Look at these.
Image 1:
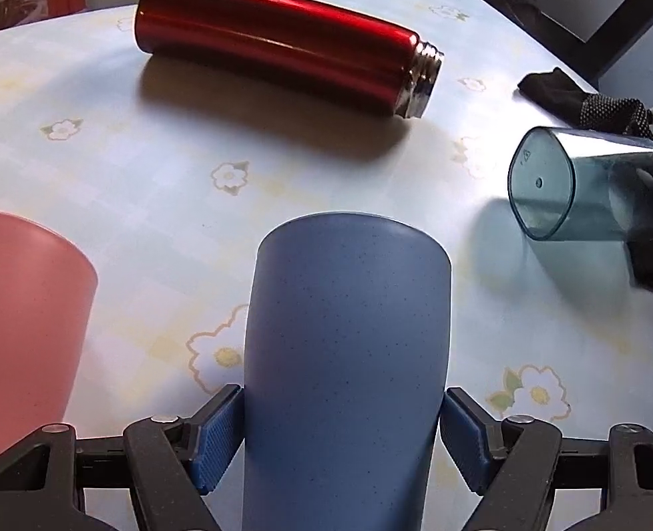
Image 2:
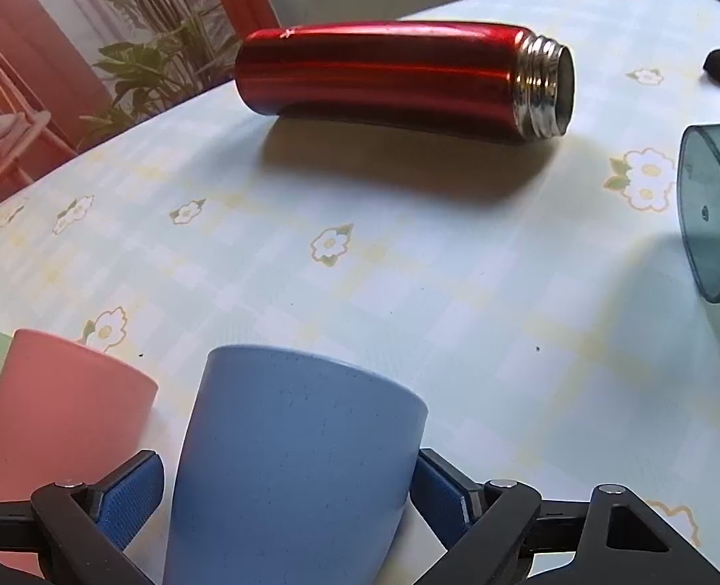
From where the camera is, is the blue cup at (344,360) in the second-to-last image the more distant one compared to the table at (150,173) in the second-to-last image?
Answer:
No
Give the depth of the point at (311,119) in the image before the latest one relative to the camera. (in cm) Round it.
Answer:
31 cm
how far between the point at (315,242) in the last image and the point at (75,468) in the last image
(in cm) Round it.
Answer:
15 cm
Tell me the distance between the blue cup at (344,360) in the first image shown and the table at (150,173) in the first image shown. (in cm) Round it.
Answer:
18 cm
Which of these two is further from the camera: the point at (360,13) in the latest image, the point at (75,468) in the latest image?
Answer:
The point at (360,13) in the latest image
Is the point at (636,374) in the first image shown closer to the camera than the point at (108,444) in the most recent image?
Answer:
No
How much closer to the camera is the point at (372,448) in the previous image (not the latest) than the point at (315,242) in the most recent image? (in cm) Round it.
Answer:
13 cm
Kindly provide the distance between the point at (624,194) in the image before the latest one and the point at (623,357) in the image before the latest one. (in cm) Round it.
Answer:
9 cm
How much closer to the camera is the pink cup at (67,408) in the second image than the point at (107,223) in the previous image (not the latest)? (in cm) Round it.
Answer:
7 cm
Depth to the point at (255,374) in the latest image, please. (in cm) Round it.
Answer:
11 cm
